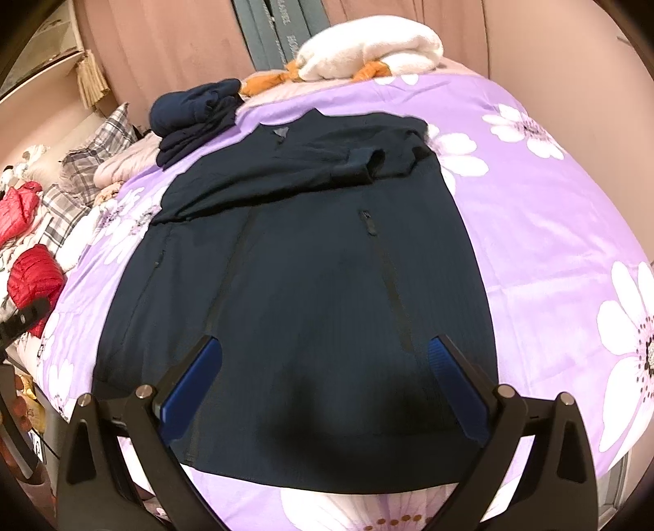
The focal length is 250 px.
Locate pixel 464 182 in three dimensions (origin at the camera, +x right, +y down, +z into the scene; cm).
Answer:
(19.0, -11.8, 29.6)

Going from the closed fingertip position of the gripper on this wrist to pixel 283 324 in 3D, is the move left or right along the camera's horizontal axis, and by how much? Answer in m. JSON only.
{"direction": "left", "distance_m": 0.040}

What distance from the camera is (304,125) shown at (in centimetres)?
51.3

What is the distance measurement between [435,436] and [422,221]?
0.691ft

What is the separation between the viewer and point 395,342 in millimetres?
185

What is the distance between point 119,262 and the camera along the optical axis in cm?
39.4

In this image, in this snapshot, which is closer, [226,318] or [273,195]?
[226,318]

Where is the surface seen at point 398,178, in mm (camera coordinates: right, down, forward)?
(96, -121, 317)

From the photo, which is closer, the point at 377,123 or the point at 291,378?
the point at 291,378

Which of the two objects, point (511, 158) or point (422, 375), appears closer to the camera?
point (422, 375)

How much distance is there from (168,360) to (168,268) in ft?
0.51

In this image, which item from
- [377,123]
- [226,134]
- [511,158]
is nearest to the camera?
[511,158]

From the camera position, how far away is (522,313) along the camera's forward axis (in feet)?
0.57

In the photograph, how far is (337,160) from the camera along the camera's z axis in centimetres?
35.6

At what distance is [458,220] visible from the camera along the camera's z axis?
242mm

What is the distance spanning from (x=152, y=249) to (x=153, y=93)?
4.969 ft

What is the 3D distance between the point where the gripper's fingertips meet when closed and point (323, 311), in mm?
88

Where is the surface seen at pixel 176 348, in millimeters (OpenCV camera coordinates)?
(-161, 86, 223)

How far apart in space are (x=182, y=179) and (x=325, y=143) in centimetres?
32.6

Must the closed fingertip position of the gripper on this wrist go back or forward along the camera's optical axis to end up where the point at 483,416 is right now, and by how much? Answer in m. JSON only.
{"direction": "back", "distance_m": 0.071}

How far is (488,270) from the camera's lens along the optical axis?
8.25 inches

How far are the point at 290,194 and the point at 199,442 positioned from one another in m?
0.32

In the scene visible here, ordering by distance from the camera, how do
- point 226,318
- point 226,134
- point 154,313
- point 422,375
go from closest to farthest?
1. point 422,375
2. point 226,318
3. point 154,313
4. point 226,134

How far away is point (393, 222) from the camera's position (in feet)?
0.87

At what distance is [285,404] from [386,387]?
7.8 centimetres

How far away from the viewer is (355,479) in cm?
12.8

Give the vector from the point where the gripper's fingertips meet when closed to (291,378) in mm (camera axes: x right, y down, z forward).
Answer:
(-30, 52, 54)
